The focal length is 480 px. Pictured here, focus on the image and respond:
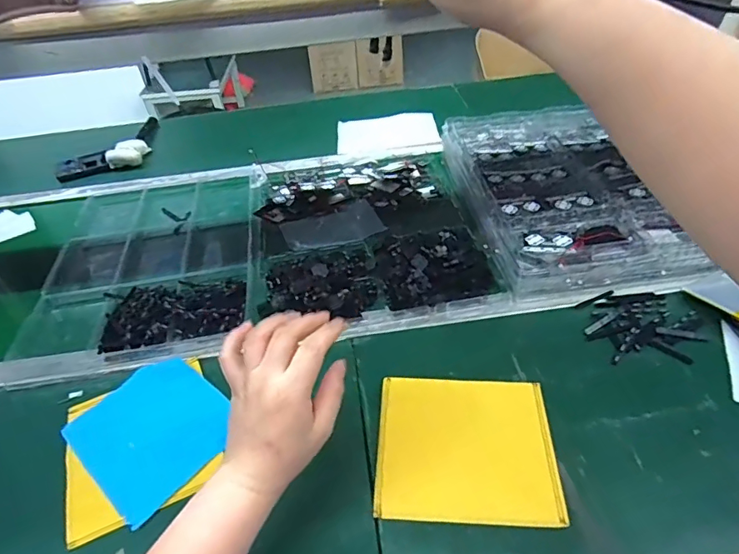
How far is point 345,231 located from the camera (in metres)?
0.747

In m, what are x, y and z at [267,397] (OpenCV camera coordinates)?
(-0.077, 0.090, 0.358)

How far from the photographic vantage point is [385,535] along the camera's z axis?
432mm

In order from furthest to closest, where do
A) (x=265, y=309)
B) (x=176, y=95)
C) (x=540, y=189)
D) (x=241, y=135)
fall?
(x=176, y=95) > (x=241, y=135) > (x=540, y=189) > (x=265, y=309)

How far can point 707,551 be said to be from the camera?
403 millimetres

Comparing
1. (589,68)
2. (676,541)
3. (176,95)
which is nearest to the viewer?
(589,68)

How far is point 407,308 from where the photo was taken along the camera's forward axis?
24.29 inches

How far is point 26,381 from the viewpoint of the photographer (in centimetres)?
58.5

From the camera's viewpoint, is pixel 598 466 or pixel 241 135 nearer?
pixel 598 466

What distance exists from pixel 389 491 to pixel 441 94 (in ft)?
3.100

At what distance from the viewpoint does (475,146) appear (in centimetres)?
85.4

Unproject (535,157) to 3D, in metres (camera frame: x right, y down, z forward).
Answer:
(0.274, -0.197, 0.801)

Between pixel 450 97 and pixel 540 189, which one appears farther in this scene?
pixel 450 97

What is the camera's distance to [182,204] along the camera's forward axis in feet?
2.822

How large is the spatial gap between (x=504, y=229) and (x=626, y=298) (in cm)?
17.5

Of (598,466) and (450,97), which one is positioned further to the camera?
(450,97)

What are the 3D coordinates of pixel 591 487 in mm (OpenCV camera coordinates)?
(207, 196, 448)

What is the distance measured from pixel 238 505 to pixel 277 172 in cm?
67.6

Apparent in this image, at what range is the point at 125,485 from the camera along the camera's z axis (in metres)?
0.475

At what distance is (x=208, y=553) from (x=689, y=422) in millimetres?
464

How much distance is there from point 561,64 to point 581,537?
1.250 ft

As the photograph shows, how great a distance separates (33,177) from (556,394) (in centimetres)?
173.8

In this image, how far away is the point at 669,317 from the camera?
58.1 cm
